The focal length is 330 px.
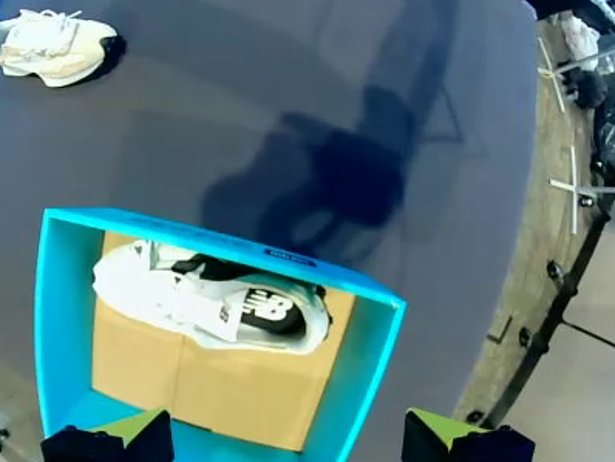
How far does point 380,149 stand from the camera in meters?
0.426

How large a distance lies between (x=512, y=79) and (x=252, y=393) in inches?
26.20

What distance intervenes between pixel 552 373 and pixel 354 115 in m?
1.520

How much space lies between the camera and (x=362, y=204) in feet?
1.396

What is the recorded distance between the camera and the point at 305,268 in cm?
29.8

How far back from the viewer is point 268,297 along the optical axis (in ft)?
1.221

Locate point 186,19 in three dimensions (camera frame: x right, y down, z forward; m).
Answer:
(-0.172, -0.331, 0.396)

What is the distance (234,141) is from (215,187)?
0.065 metres

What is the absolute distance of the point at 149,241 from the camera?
346 mm

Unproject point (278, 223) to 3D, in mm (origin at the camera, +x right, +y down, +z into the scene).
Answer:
(-36, -10, 417)

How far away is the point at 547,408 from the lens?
1034 mm

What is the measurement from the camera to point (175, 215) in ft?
1.326

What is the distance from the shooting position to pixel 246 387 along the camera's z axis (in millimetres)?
414

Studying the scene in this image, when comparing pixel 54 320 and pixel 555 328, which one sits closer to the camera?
pixel 54 320

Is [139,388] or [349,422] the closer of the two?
[349,422]

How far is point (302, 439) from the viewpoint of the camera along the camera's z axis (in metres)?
0.422

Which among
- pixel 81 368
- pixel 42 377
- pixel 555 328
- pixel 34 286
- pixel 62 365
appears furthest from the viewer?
pixel 555 328

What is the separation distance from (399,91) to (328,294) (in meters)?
0.303

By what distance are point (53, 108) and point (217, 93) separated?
0.910 ft

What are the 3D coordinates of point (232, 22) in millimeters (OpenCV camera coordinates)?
(-102, -314, 403)

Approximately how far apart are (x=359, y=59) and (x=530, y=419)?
1613 mm

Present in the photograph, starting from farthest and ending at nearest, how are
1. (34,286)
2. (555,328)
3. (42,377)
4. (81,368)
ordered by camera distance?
1. (555,328)
2. (34,286)
3. (81,368)
4. (42,377)

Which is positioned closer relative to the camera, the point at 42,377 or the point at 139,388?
the point at 42,377
